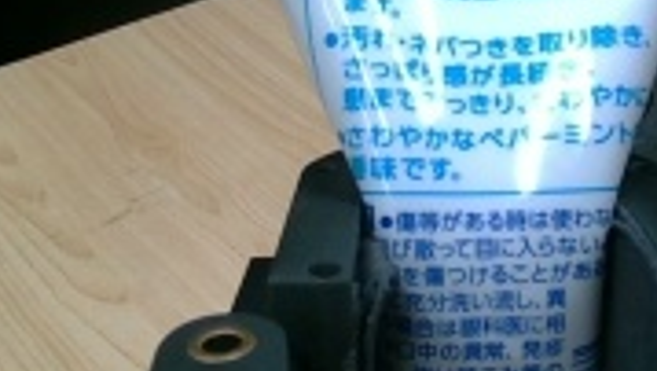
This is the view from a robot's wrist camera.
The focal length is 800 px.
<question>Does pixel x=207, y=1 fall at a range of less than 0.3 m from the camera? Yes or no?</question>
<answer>no</answer>
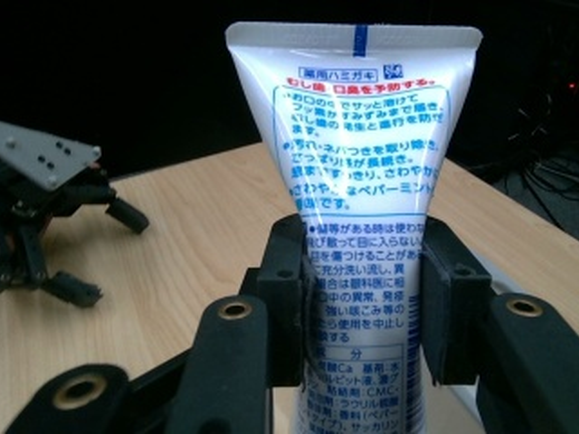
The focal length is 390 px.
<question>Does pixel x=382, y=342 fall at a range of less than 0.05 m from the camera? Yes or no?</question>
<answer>no</answer>
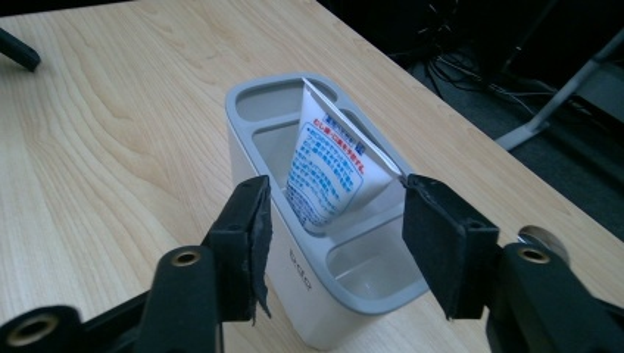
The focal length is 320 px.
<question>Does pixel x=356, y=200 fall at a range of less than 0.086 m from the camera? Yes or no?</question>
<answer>no</answer>
